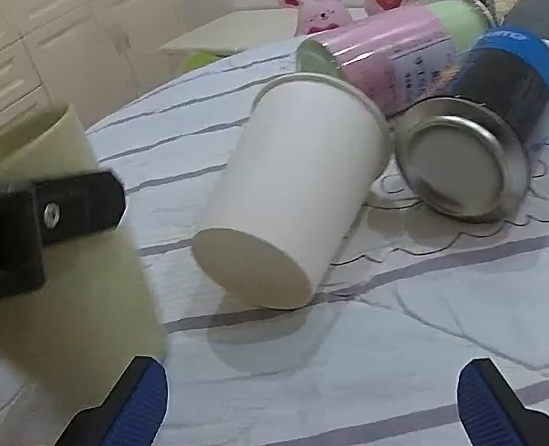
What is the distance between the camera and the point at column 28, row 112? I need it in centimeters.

Roughly 165.7 cm from the viewpoint.

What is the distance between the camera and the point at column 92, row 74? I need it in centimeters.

Roughly 179.5 cm from the viewpoint.

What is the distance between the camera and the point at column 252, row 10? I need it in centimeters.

Roughly 170.7 cm from the viewpoint.

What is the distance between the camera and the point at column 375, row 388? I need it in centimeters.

Roughly 15.0 cm from the viewpoint.

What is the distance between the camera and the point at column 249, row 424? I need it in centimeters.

Roughly 15.2 cm from the viewpoint.

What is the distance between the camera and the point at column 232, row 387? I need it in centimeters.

Roughly 16.7 cm from the viewpoint.

